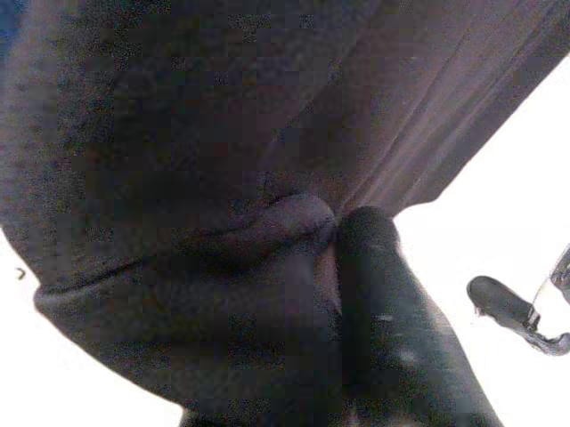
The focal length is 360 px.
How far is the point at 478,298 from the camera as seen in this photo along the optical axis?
2.258 feet

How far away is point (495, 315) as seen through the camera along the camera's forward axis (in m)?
0.673

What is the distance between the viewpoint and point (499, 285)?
0.693 meters

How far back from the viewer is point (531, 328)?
1.863 ft
